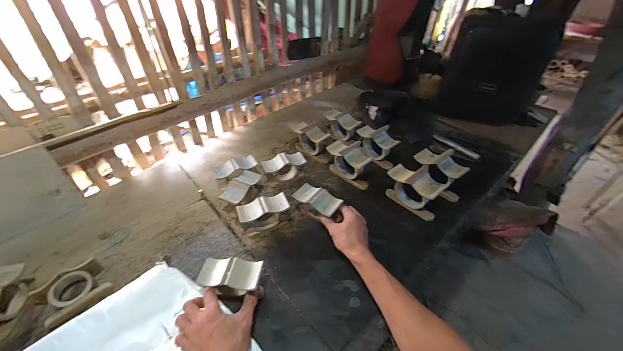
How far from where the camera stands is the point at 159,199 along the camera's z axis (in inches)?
29.20

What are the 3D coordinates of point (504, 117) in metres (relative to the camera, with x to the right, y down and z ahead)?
(0.686, -0.206, 0.958)

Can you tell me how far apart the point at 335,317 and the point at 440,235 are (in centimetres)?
31.3

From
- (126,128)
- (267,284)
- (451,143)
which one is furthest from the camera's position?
(451,143)

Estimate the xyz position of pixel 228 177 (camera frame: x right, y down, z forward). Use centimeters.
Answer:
(-21.7, 0.5, 70.3)

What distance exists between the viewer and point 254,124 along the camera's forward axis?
40.05 inches

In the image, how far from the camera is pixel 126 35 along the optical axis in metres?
0.68

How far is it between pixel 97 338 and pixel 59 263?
25.7 centimetres

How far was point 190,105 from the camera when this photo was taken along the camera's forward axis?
803 millimetres

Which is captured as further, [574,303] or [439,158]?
[574,303]

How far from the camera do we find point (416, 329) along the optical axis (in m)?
0.39

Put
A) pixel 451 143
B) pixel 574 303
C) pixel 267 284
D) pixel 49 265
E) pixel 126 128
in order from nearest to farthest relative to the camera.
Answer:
1. pixel 267 284
2. pixel 49 265
3. pixel 126 128
4. pixel 451 143
5. pixel 574 303

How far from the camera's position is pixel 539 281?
1.13 m

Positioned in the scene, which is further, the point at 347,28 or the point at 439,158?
the point at 347,28

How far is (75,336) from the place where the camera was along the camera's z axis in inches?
18.00

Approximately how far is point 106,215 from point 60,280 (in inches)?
8.25

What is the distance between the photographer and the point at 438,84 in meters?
1.07

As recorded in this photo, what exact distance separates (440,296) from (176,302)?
3.350ft

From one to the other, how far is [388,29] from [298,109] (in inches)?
18.77

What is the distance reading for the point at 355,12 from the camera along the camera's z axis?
44.74 inches

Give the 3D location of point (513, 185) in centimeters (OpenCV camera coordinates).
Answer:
(102.6, 4.9, 136.3)

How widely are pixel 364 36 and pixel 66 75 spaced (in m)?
1.05
